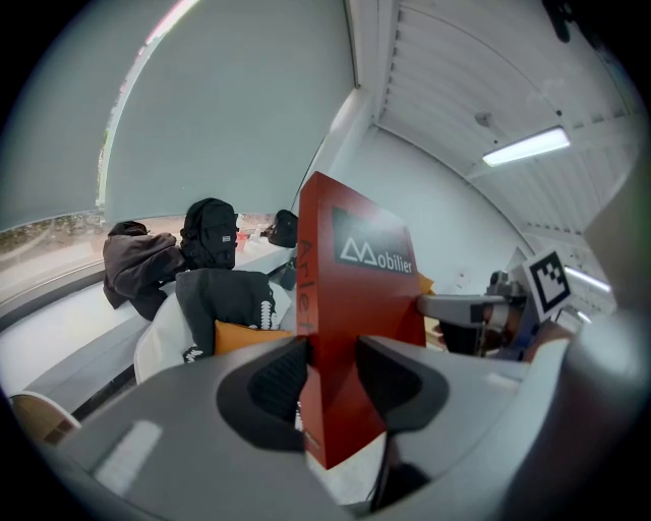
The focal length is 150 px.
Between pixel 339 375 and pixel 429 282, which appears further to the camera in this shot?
pixel 429 282

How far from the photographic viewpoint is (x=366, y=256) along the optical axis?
12.4cm

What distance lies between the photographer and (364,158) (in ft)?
7.988

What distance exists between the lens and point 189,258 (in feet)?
2.023

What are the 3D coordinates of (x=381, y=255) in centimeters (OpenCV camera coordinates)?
(4.7, -0.4, 13.3)

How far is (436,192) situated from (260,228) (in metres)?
2.963

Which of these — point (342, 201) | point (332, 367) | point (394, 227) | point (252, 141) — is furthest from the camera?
point (252, 141)

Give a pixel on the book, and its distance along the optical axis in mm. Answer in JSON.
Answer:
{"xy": [356, 306], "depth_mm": 109}

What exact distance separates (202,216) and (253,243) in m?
0.711

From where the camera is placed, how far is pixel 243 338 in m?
0.585

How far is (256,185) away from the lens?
1.046 m

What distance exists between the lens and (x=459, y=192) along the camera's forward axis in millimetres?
2258

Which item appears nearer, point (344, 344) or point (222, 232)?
point (344, 344)

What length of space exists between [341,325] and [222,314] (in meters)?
0.722

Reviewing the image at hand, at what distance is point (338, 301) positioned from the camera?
10.4 cm

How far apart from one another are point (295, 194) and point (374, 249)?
187.0 cm

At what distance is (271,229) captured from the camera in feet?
5.035

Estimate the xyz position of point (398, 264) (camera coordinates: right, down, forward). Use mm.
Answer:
(67, 4, 144)
